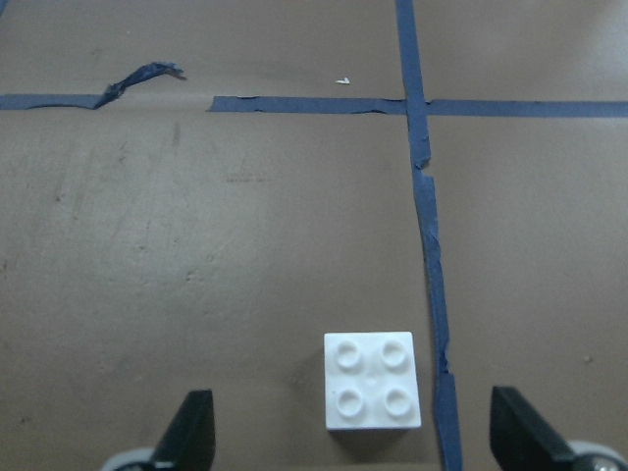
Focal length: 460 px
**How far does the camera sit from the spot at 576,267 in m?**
0.197 m

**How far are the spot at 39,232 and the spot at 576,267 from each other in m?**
0.237 m

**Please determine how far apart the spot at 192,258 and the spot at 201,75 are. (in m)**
0.106 m

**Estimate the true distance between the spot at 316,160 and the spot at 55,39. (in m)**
0.168 m

